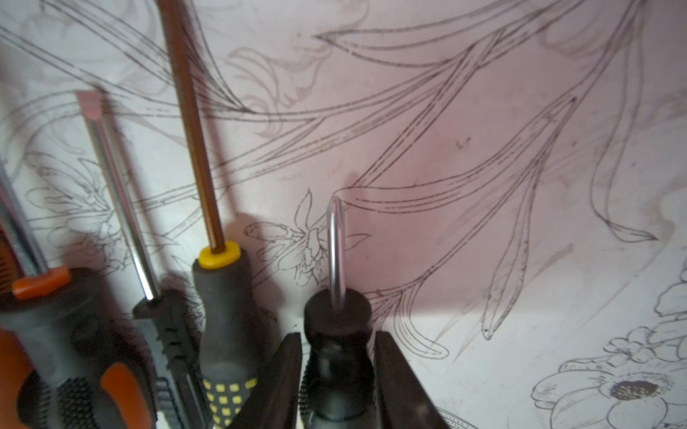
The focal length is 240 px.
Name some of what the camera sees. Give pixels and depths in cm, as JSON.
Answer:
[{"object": "short screwdriver", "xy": [337, 311], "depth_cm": 8.8}]

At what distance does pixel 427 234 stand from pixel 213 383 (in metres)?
0.093

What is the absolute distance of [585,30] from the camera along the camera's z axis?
0.068 meters

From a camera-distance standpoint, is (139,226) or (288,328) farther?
(288,328)

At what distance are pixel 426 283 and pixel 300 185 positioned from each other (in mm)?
64

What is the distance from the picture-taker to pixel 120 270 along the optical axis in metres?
0.099

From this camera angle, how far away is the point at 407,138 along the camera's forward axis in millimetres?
79

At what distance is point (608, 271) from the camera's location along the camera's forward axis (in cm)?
9.7

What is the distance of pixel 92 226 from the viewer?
0.092m

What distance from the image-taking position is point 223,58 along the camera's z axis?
7.1cm

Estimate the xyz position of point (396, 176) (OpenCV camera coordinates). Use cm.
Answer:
(2.1, -1.1, 8.4)

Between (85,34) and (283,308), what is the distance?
0.106m

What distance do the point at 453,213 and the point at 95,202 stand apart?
131 mm

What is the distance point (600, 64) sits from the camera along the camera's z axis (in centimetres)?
7.1

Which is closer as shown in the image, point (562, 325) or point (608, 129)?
point (608, 129)

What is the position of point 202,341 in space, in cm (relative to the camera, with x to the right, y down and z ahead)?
(-5.0, 4.5, 8.9)

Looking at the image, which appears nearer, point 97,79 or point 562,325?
point 97,79

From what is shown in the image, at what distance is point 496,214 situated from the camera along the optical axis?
3.49 inches
